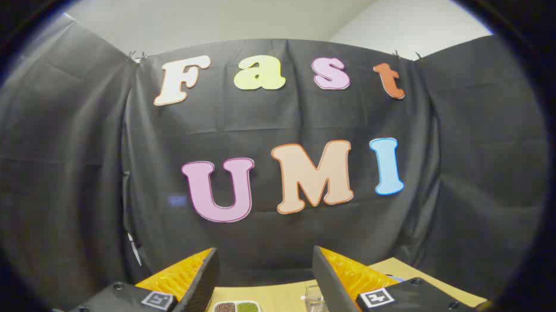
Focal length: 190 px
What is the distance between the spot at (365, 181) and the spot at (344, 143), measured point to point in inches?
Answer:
8.8 inches
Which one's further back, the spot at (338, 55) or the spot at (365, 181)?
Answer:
the spot at (338, 55)
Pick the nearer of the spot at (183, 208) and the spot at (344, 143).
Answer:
the spot at (183, 208)
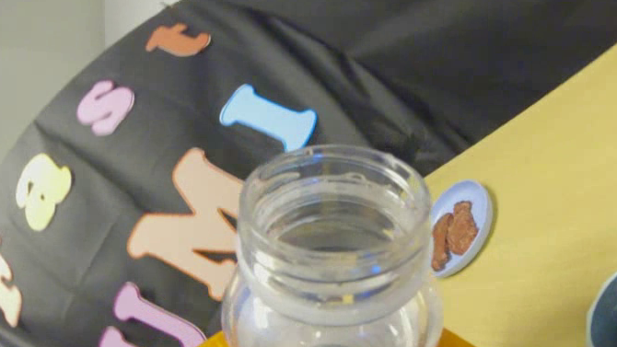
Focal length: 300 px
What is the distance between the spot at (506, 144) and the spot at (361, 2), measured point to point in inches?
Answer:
32.0 inches
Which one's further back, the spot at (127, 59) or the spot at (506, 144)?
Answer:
the spot at (127, 59)
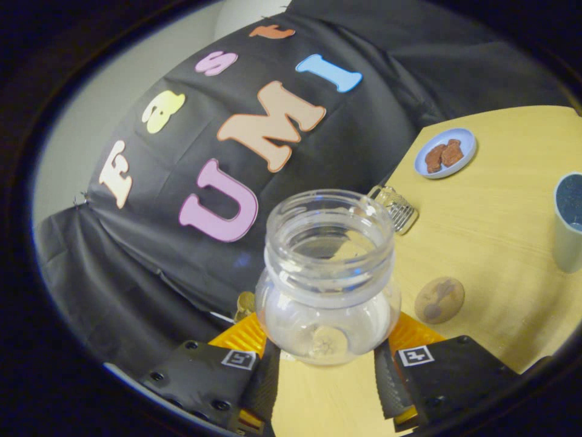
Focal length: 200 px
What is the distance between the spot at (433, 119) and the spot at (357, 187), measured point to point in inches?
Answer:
24.0 inches
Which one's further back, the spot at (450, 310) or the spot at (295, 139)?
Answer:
the spot at (295, 139)
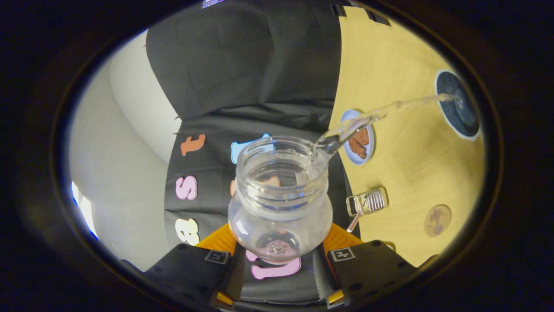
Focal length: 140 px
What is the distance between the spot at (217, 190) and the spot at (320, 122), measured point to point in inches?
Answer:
33.8 inches
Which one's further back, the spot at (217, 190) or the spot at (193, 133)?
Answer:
the spot at (193, 133)
